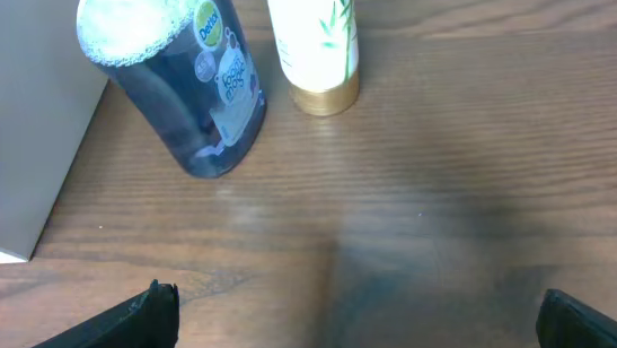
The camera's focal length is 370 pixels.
<question>If a tag for the gripper must sit beside it facing the blue bottle at (196,76), should it go on the gripper's right or left side?</question>
<answer>left</answer>
<question>Packing a shelf left to right in the order shown in the photo, does the white tube go in before or after the blue bottle at (196,76)?</question>
<answer>after</answer>
